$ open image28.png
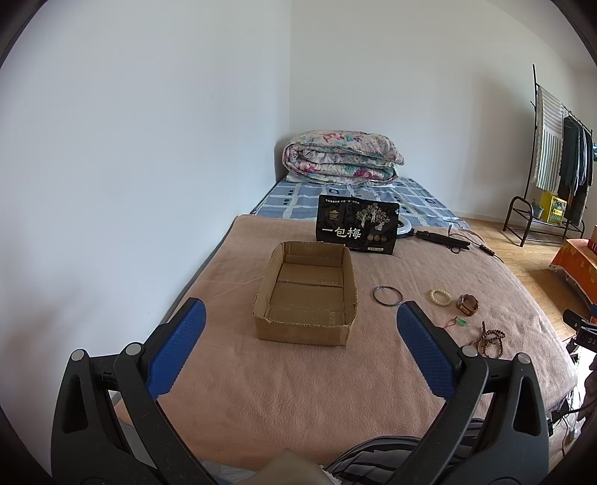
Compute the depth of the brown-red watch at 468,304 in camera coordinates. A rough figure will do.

The scene depth at the brown-red watch at 468,304 is 43 cm.

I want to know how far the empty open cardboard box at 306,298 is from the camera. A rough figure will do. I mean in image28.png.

As far as I can tell, the empty open cardboard box at 306,298 is 48 cm from the camera.

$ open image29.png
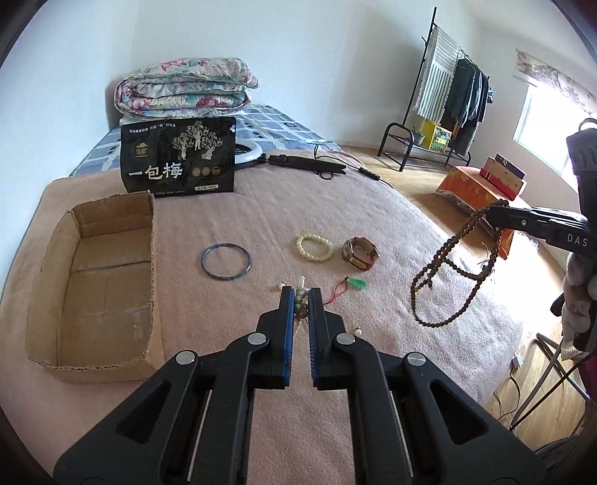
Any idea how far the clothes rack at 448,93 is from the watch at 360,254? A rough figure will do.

The distance from the clothes rack at 448,93 to the watch at 360,254 is 232 cm.

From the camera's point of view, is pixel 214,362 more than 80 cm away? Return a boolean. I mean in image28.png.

false

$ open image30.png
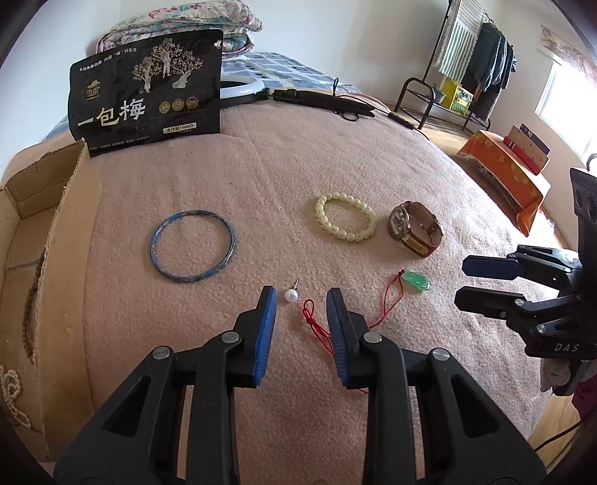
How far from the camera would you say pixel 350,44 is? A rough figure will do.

In camera coordinates, pixel 350,44 has a depth of 127 cm.

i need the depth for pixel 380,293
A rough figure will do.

The distance from the camera to pixel 380,293 is 17 cm.

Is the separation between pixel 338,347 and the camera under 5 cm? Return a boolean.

false

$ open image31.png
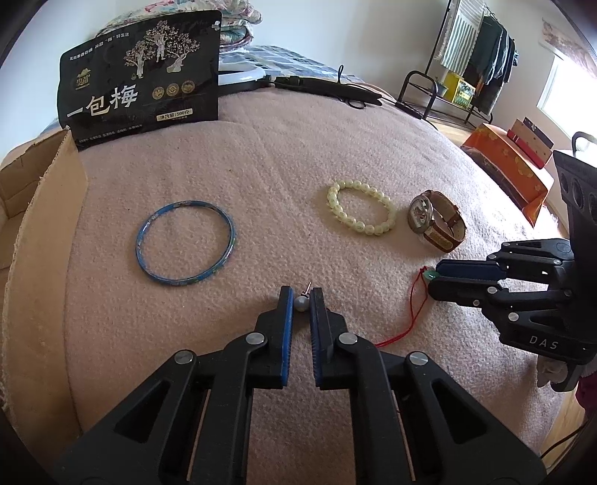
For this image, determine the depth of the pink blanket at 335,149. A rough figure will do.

The pink blanket at 335,149 is at a depth of 24 cm.

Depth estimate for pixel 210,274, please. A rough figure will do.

Along the camera's viewing axis, pixel 210,274 is 13 cm out.

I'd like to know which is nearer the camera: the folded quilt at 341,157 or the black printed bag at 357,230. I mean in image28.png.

Between the folded quilt at 341,157 and the black printed bag at 357,230, the one more in the foreground is the black printed bag.

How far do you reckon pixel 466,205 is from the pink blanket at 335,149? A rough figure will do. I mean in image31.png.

A string stretched from pixel 466,205 to the pink blanket at 335,149 would measure 18 cm.

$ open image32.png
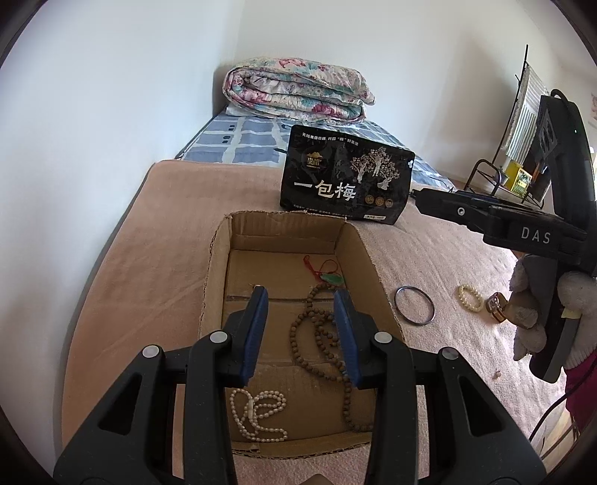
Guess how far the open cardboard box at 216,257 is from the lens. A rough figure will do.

As far as I can tell, the open cardboard box at 216,257 is 24 cm from the camera.

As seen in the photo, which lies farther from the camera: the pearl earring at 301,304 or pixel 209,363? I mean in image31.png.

Depth comparison of the pearl earring at 301,304 and pixel 209,363: the farther is the pearl earring at 301,304.

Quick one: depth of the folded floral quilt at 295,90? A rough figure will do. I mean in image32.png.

The camera's distance to the folded floral quilt at 295,90 comes out to 93 cm.

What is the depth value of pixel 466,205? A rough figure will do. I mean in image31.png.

Pixel 466,205 lies at roughly 23 cm from the camera.

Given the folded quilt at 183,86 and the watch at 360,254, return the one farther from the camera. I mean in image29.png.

Between the watch at 360,254 and the folded quilt at 183,86, the one that lies farther from the camera is the folded quilt.

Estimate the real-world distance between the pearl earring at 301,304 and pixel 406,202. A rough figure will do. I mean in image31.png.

Straight-line distance, the pearl earring at 301,304 to pixel 406,202: 15 cm.

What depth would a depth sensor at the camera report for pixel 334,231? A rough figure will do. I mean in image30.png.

In camera coordinates, pixel 334,231 has a depth of 19 cm.

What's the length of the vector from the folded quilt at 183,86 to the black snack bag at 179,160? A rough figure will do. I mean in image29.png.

The 3D distance between the folded quilt at 183,86 and the black snack bag at 179,160 comes to 80 cm.

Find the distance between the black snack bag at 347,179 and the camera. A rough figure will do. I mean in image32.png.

The range from the camera to the black snack bag at 347,179 is 39 cm.

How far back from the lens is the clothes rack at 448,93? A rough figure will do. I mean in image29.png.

From the lens, the clothes rack at 448,93 is about 159 cm away.

